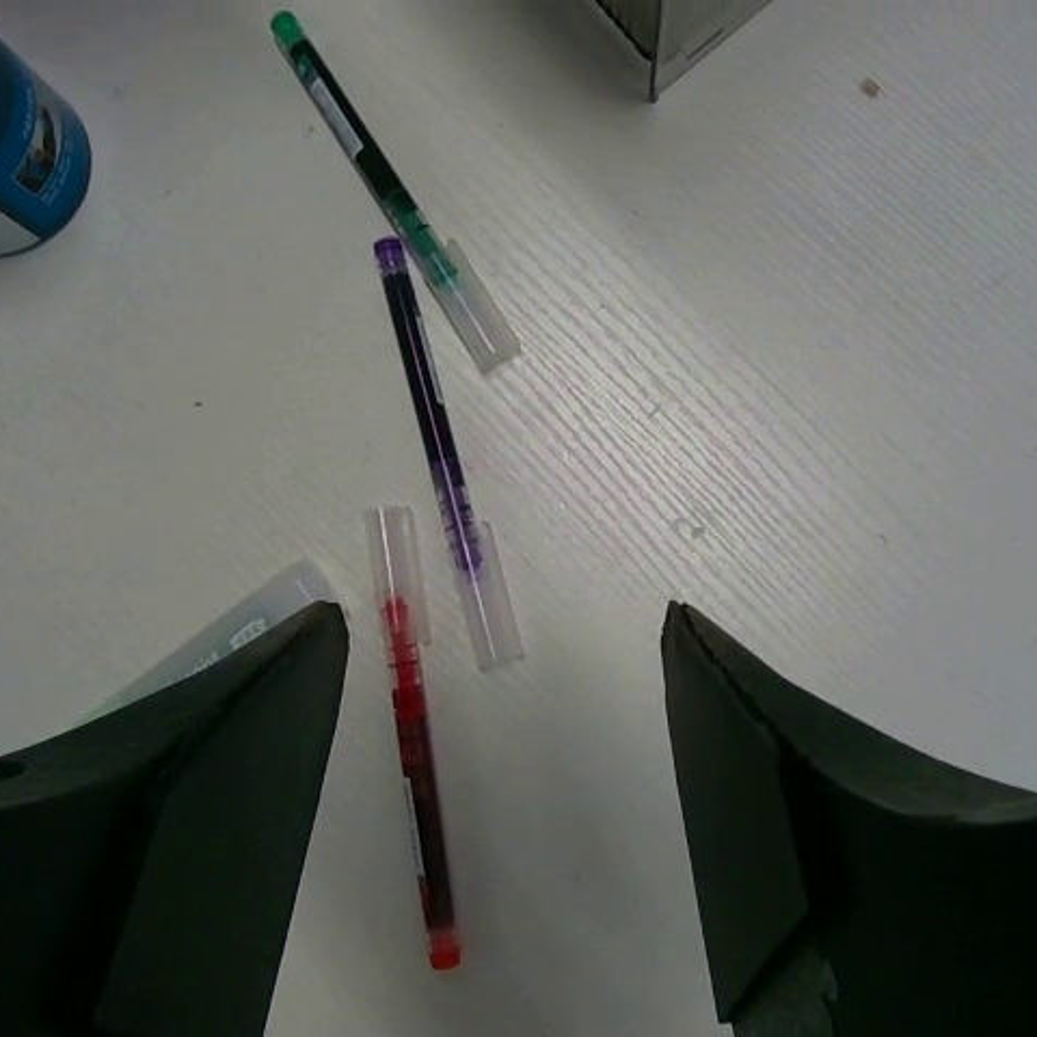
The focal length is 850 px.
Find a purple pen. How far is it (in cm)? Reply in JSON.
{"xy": [482, 588], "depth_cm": 26.8}
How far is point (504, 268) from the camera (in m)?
0.28
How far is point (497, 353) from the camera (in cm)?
27.4
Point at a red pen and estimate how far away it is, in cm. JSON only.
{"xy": [392, 523], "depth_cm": 27.2}
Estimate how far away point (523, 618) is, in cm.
26.8
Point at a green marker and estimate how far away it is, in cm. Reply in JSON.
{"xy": [448, 275], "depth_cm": 27.5}
